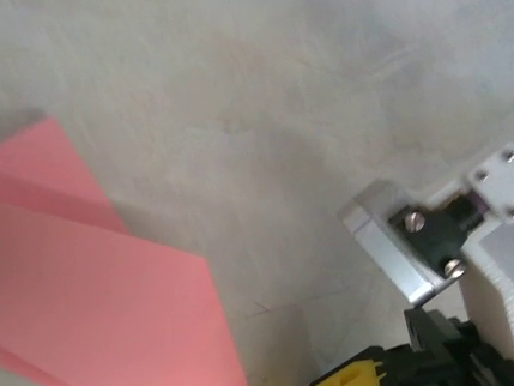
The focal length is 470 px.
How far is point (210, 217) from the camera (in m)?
0.19
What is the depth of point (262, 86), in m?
0.22
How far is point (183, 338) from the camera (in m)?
0.18
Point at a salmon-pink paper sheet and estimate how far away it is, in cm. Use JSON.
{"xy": [8, 255], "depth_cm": 14.2}
